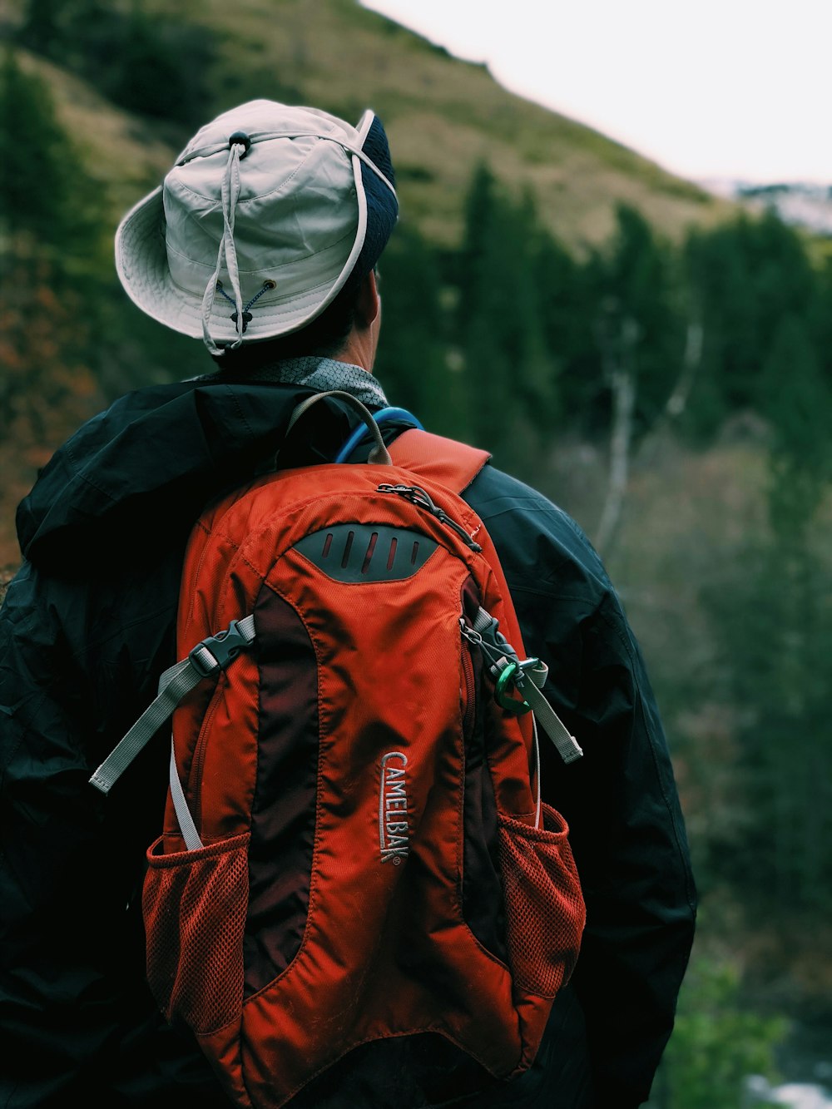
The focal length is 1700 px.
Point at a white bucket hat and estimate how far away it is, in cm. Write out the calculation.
Location: (260, 222)
Edge pixels: (136, 302), (386, 142)
Size in pixels = √((386 − 136)² + (302 − 142)²) = 297 px
Actual size ≈ 29.5 cm
Depth = focal length × actual size ÷ size in pixels = 1700 × 29.5 ÷ 297 = 168.9 cm
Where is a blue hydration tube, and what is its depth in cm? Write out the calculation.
Location: (378, 420)
Edge pixels: (335, 458), (408, 410)
Size in pixels = √((408 − 335)² + (458 − 410)²) = 87 px
Actual size ≈ 8.6 cm
Depth = focal length × actual size ÷ size in pixels = 1700 × 8.6 ÷ 87 = 168.0 cm
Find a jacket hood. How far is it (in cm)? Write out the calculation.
Location: (159, 468)
Edge pixels: (19, 535), (312, 392)
Size in pixels = √((312 − 19)² + (535 − 392)²) = 326 px
Actual size ≈ 30.6 cm
Depth = focal length × actual size ÷ size in pixels = 1700 × 30.6 ÷ 326 = 159.6 cm
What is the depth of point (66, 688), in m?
1.628
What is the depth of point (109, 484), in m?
1.592
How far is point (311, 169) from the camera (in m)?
1.677
